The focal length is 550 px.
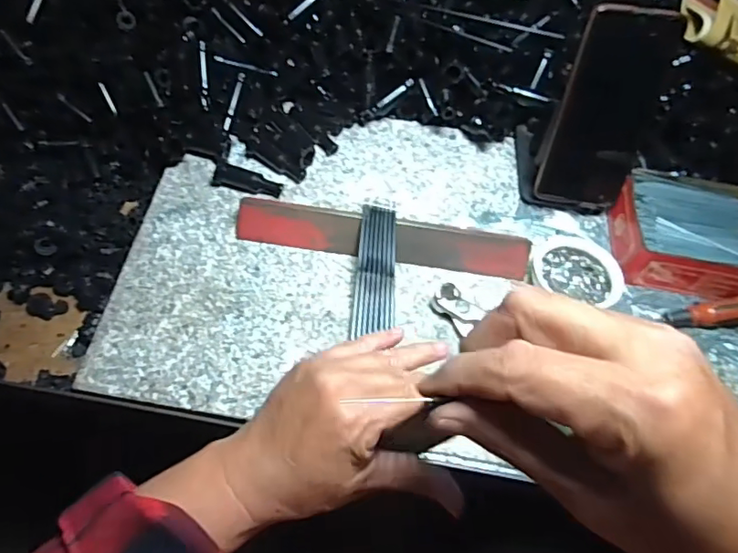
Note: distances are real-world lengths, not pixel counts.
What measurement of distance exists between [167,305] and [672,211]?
0.46 meters

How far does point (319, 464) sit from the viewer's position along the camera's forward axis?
277 millimetres

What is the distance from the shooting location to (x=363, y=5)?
59.0 centimetres

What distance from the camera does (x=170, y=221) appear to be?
0.49 meters

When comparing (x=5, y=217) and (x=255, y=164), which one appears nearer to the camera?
(x=5, y=217)

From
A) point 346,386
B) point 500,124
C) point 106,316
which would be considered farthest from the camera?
point 500,124

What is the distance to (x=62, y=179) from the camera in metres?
0.50

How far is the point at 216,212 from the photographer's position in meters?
0.50

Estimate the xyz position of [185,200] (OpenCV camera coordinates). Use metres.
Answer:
(-0.174, -0.072, 0.506)

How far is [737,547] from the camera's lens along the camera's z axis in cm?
16.7

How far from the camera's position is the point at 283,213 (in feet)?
1.58

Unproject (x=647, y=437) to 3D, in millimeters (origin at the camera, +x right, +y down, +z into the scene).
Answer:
(78, 45, 161)

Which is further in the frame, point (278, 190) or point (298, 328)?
point (278, 190)

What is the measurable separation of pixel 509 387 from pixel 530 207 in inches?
16.02

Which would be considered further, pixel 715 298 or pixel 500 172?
pixel 500 172

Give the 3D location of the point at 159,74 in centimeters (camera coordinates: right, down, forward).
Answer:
(-21.2, -20.4, 53.5)

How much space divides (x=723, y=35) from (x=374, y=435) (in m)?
0.59

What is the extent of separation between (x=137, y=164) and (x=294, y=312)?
0.23 meters

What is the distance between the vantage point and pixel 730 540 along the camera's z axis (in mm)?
166

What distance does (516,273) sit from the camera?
0.50 meters

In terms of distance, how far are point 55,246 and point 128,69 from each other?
0.20 m

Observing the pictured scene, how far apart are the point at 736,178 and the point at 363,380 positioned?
48.2cm

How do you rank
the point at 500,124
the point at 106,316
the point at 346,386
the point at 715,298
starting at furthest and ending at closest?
the point at 500,124 → the point at 715,298 → the point at 106,316 → the point at 346,386
